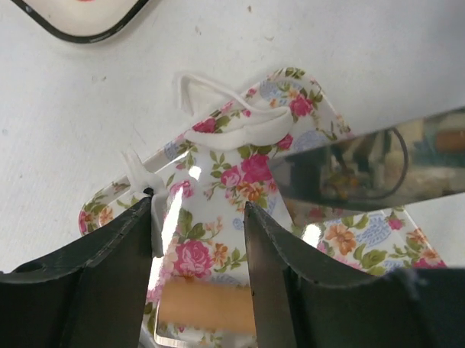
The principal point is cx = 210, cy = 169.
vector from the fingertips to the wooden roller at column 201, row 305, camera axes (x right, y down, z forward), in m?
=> (-0.001, 0.079, 0.083)
